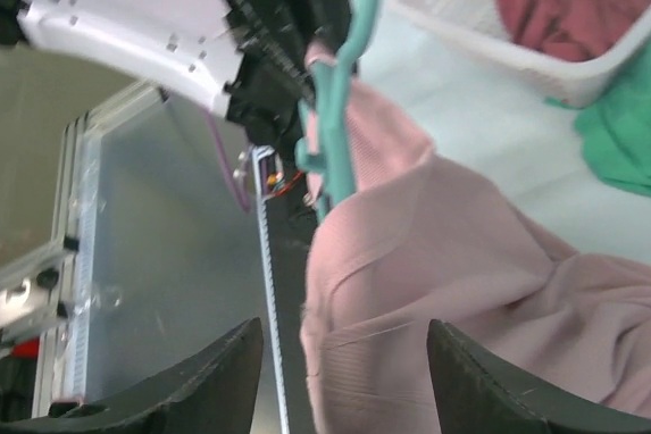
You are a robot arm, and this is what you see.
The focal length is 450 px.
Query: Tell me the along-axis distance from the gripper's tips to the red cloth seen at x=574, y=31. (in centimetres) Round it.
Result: Approximately 33 centimetres.
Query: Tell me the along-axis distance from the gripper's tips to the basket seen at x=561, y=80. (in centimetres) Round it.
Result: Approximately 27 centimetres.
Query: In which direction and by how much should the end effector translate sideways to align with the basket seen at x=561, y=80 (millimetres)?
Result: From here, 175 millimetres right.
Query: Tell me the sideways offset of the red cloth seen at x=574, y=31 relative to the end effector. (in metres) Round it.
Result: Maybe 0.20 metres right.
